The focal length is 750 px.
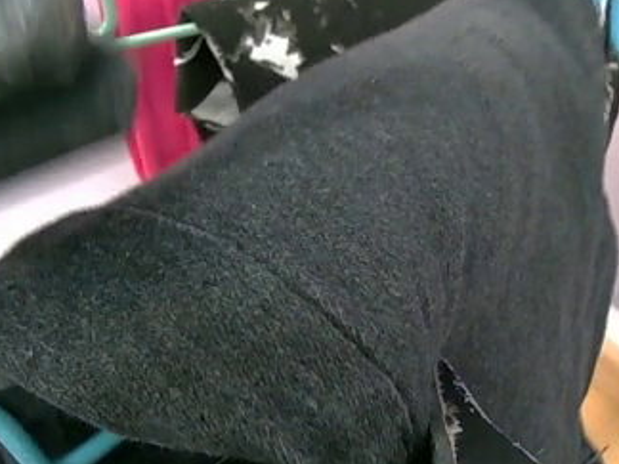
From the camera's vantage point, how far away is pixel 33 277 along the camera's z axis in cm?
11.5

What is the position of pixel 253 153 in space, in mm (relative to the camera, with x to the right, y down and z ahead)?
(-10, -14, 140)

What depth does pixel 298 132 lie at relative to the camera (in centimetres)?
14.9

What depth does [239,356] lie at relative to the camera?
0.104 metres

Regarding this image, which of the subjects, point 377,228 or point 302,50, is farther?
point 302,50

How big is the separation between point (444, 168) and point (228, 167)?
0.047m

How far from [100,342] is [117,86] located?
4.0 cm

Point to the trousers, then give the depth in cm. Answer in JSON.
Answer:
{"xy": [346, 245], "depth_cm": 12.4}

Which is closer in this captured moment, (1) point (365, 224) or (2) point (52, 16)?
(2) point (52, 16)

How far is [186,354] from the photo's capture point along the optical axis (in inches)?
4.14

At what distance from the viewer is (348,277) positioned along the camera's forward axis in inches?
4.67

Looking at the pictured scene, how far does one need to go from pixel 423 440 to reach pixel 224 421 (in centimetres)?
2.7

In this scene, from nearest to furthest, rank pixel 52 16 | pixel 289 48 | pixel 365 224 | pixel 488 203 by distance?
1. pixel 52 16
2. pixel 365 224
3. pixel 488 203
4. pixel 289 48

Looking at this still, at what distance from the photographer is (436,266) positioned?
0.138 meters

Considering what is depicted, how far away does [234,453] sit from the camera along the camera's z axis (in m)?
0.097

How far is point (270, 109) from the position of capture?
158 mm

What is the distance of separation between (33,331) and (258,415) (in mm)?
35

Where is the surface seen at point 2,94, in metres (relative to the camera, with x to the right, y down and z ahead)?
(-0.029, -0.013, 0.076)
